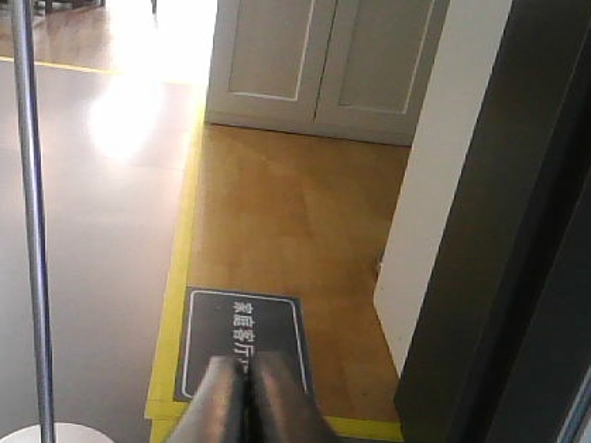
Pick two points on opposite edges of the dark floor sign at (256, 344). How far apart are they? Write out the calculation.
True span ~ 29.9 cm
Endpoints: (182, 344), (305, 344)
Span in pixels = 305 - 182 = 123 px
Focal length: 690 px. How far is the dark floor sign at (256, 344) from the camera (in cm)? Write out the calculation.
Depth = focal length * true span / span in pixels = 690 * 29.9 / 123 = 167.7 cm
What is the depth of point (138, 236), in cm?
206.6
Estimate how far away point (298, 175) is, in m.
2.611
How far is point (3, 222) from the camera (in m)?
2.046
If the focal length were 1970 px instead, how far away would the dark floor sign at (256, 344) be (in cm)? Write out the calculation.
Depth = focal length * true span / span in pixels = 1970 * 29.9 / 123 = 478.9 cm
